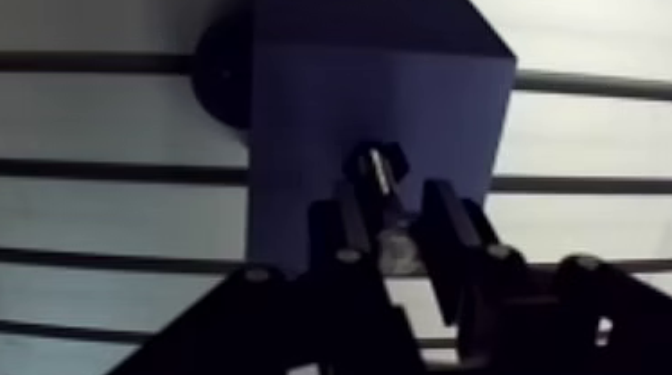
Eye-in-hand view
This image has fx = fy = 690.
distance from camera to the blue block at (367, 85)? 188 millimeters, roughly.
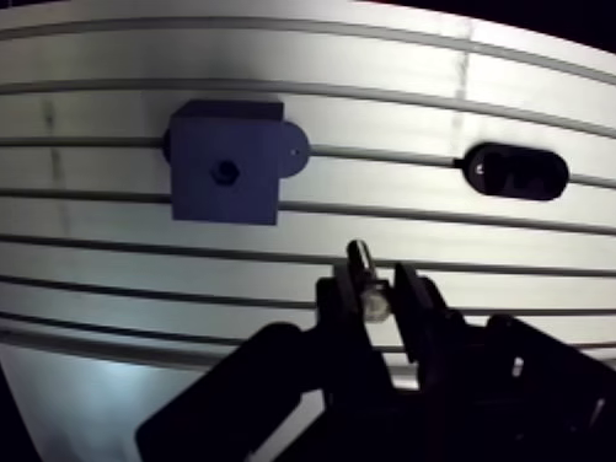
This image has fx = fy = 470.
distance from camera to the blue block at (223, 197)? 318 millimeters, roughly.
